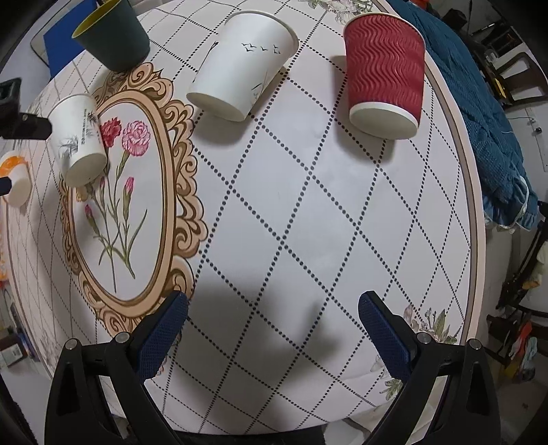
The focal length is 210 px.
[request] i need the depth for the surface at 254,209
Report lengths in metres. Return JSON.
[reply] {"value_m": 0.20}
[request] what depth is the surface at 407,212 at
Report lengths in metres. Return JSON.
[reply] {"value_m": 0.20}
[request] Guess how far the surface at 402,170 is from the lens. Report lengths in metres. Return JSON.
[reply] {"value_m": 0.20}
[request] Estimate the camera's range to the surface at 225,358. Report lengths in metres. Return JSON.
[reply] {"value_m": 0.21}
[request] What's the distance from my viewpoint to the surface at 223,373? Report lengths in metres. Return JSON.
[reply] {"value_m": 0.21}
